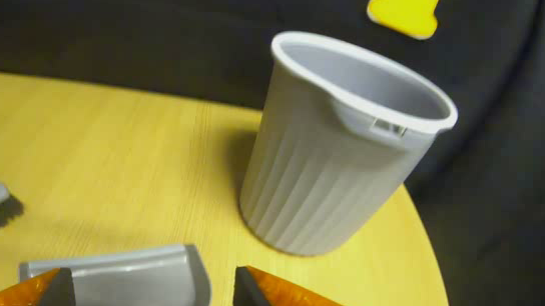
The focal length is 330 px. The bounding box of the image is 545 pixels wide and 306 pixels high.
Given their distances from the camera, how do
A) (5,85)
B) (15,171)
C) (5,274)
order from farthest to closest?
(5,85) > (15,171) > (5,274)

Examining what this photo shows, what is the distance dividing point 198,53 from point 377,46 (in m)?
0.339

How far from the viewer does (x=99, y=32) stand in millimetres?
481

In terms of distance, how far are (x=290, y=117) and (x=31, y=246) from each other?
330 mm

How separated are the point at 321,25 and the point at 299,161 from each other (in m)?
0.341

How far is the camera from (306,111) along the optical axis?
10.73 inches

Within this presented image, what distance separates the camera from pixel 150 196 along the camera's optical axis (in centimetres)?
41.2

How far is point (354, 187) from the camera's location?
0.301 m

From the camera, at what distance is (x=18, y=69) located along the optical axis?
1.611ft

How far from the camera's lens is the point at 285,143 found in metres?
0.308

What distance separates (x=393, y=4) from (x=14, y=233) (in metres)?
0.701

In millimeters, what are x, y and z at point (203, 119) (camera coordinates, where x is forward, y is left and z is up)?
(600, 130, 73)

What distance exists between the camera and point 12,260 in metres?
0.253

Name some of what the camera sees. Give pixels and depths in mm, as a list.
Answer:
- ribbed white bin [344,146]: 270 mm

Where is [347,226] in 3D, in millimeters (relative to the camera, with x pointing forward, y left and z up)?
(356, -91, -93)

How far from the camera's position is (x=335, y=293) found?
0.377 m

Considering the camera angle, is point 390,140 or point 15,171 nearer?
point 390,140
